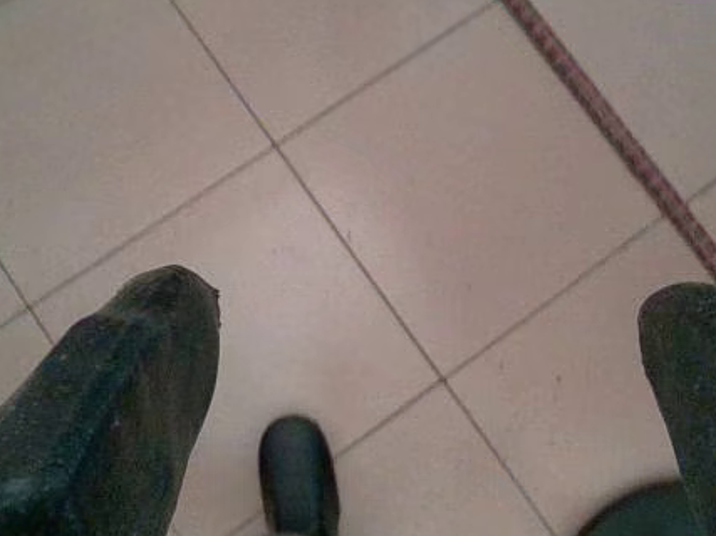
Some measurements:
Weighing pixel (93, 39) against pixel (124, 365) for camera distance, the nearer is pixel (124, 365).
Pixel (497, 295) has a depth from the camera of 68.9 cm.
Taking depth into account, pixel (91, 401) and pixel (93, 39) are 73.6 cm apart.
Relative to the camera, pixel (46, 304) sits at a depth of 66.9 cm.
